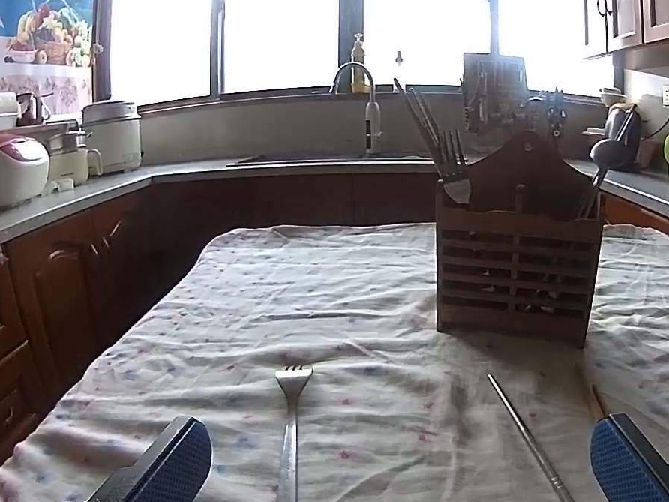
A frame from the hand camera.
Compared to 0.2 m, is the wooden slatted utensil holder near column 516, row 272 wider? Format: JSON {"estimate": false}
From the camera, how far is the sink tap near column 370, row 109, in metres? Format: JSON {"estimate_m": 1.742}
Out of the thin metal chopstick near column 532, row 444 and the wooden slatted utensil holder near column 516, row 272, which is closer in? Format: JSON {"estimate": "thin metal chopstick"}
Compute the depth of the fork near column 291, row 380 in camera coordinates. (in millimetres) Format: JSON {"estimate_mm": 325}
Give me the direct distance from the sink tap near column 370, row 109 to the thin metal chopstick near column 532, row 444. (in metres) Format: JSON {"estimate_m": 1.681}
